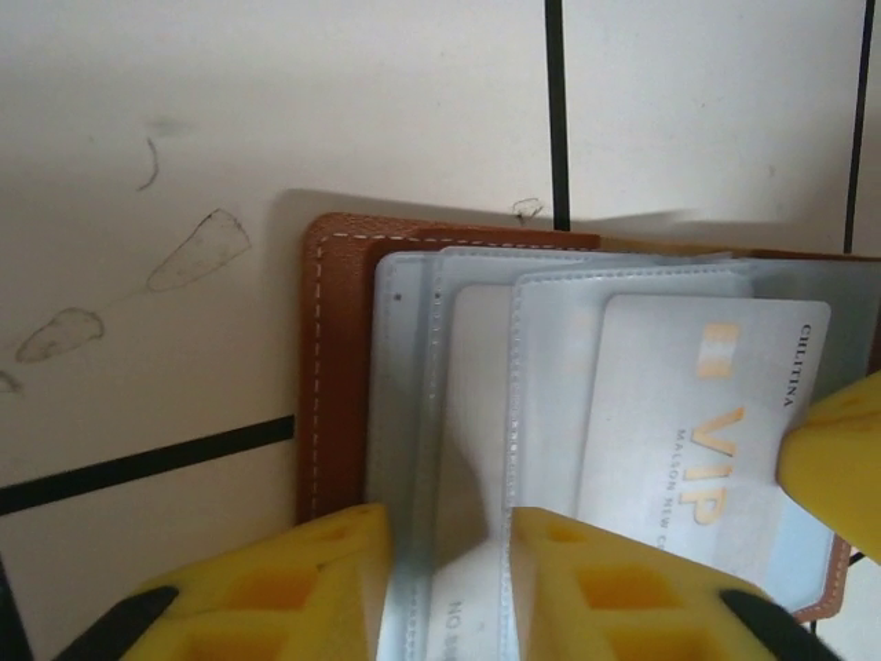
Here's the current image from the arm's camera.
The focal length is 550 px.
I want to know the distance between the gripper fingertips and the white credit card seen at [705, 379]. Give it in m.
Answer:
0.059 m
